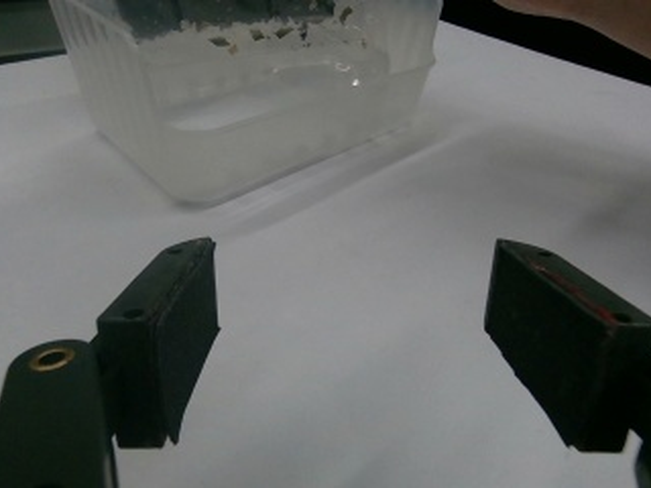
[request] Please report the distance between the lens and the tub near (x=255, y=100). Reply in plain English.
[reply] Seen from the camera, the tub near (x=255, y=100) lies at a depth of 0.357 meters.
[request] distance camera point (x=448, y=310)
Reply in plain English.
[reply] The range from the camera to point (x=448, y=310) is 0.217 meters.
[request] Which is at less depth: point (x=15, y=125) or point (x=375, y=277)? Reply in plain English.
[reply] Between point (x=15, y=125) and point (x=375, y=277), the one closer to the camera is point (x=375, y=277).
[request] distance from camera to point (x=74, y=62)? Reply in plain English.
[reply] Point (x=74, y=62) is at a depth of 0.259 meters.
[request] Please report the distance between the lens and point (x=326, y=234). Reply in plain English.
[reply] Seen from the camera, point (x=326, y=234) lies at a depth of 0.247 meters.
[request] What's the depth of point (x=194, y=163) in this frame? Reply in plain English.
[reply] The camera is separated from point (x=194, y=163) by 0.225 meters.
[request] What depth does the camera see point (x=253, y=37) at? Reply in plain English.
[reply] In camera coordinates, point (x=253, y=37) has a depth of 0.357 meters.
